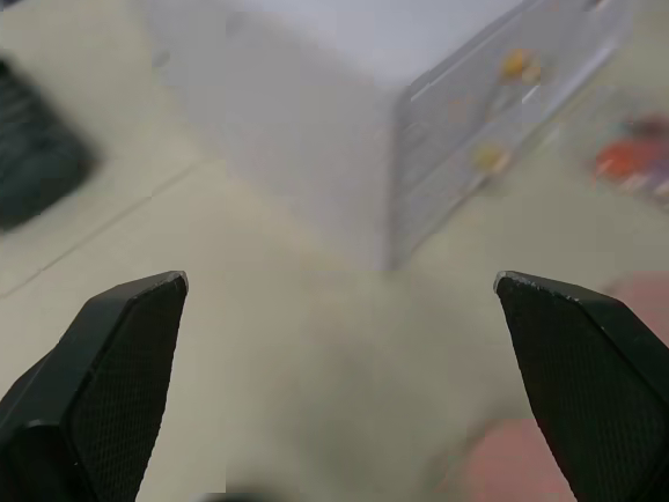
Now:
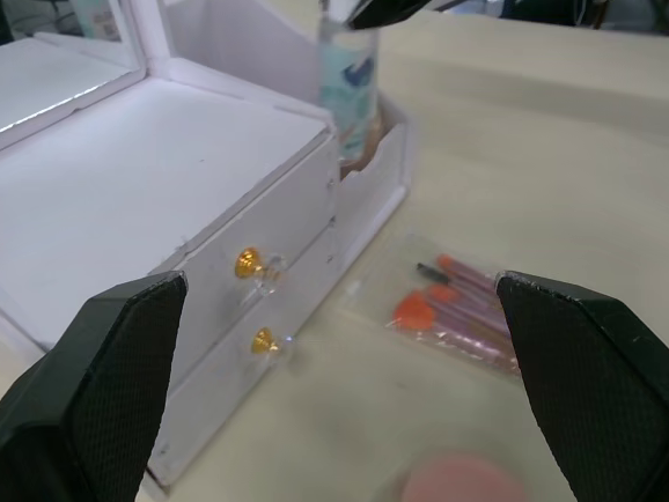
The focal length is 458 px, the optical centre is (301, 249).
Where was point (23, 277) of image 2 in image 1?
[334, 48]
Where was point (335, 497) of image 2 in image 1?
hidden
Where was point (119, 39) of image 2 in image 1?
out of view
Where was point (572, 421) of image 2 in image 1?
on the gripper
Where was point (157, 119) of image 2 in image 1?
out of view
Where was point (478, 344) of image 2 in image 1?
out of view
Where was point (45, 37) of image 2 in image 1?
out of view
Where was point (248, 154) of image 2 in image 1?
out of view
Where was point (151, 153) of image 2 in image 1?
out of view
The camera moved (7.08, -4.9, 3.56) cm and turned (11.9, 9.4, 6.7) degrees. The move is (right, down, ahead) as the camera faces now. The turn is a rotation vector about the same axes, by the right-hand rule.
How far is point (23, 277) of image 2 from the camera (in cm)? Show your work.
In image 1: (334, 48)
Lens distortion: small
Corrected for the turn = (334, 48) rotated by (-11.9, -9.4, -6.7) degrees = (242, 155)
Shift in x = 242 − 23 = 219 px
Pixels from centre = 242 − 301 = -59 px
Depth = (focal length × move right − pixels from centre × move ahead) ÷ shift = (458 × 7.08 − (-59) × 3.56) ÷ 219 = (3242.64 − (-210.04)) ÷ 219 = 3452.68 ÷ 219 = 15.8 cm
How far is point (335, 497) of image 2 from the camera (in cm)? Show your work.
In image 1: hidden, so can't triangulate
Depth by eye ≈ 20.7 cm
